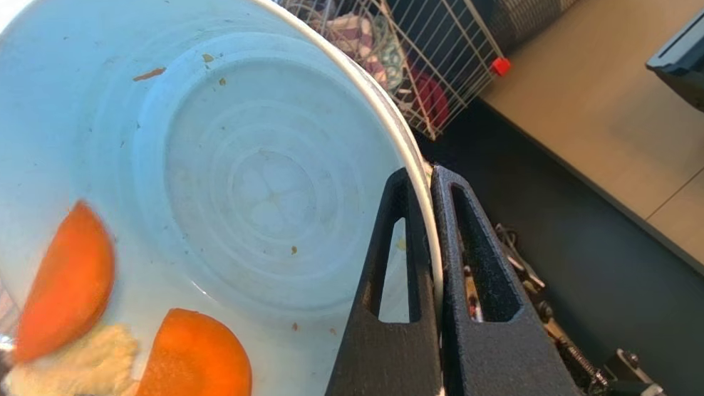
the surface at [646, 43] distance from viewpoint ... 80.1 cm.
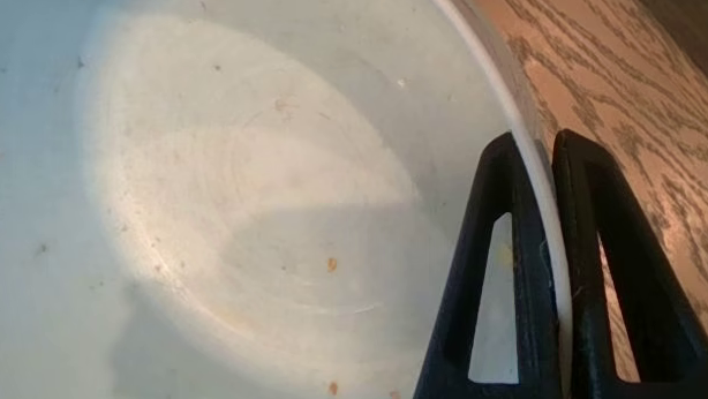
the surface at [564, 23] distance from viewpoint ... 66.5 cm.
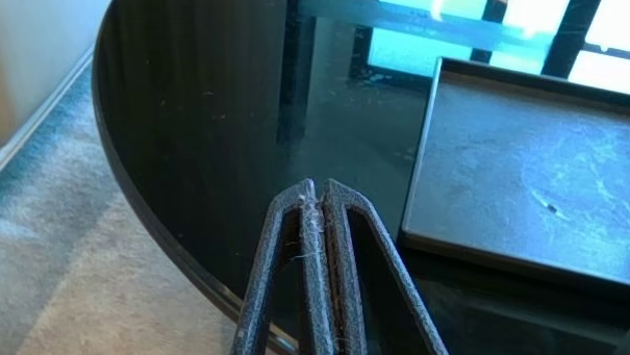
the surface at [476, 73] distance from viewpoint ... 66.4 cm.
